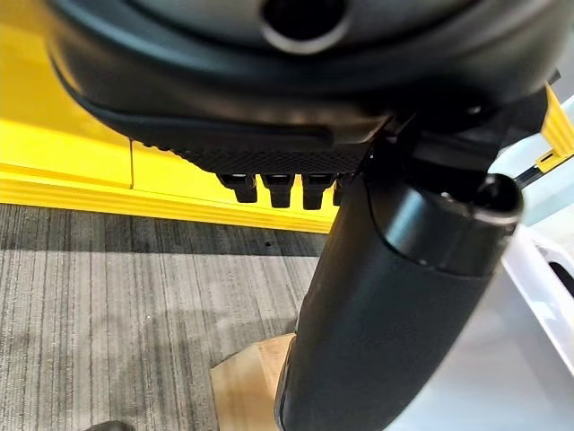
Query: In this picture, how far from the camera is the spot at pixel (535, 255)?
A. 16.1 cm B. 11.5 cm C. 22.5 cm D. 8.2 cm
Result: C
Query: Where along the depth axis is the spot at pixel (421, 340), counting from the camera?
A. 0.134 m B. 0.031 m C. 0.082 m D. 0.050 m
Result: C
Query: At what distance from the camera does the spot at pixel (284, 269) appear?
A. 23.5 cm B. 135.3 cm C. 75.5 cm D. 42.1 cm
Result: C
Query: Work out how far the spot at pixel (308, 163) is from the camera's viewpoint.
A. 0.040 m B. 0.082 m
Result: B
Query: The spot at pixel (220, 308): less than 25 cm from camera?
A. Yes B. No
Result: B
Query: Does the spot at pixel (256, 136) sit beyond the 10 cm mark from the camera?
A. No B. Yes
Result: A
